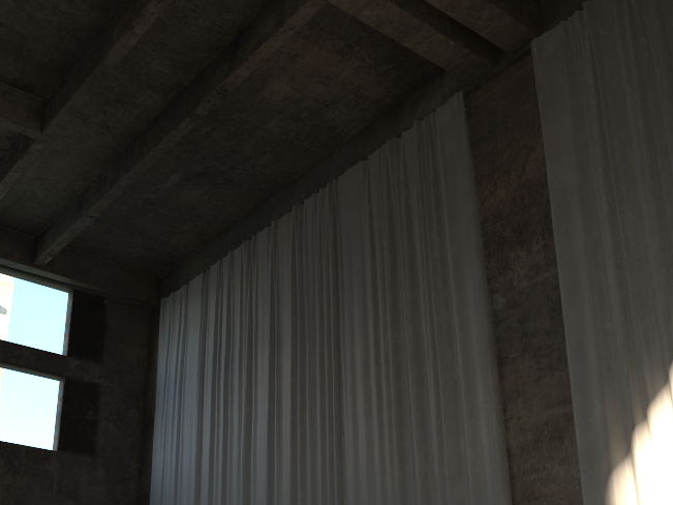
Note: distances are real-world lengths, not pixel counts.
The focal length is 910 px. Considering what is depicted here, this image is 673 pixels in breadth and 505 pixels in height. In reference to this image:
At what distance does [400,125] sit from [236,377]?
181 inches

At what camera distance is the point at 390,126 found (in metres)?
13.3

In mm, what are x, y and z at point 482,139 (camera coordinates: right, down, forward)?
(1801, -1381, 11656)

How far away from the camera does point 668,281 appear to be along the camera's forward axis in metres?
8.69

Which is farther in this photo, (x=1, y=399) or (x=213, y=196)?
(x=1, y=399)

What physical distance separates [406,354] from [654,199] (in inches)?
141

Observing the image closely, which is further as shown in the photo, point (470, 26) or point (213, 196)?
point (213, 196)

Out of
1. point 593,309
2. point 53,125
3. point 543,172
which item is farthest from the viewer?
point 53,125

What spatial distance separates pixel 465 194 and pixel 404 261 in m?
1.17

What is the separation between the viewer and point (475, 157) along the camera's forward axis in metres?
11.7

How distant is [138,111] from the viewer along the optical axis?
43.4 ft

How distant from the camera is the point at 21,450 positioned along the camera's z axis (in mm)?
14807

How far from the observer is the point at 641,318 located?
8.82 meters

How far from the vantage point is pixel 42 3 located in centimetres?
1138

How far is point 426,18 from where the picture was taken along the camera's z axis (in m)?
11.2

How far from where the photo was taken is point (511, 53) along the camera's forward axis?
1161 centimetres

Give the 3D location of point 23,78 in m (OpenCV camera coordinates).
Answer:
(-4.27, -2.35, 12.54)

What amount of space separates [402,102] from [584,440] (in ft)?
19.8

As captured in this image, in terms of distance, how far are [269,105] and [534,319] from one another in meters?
5.26

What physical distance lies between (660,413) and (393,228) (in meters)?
4.86

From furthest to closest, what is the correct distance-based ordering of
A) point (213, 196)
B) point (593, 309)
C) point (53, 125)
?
1. point (213, 196)
2. point (53, 125)
3. point (593, 309)

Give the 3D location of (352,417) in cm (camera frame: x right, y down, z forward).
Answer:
(21, 214, 1167)

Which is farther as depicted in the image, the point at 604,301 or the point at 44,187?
the point at 44,187
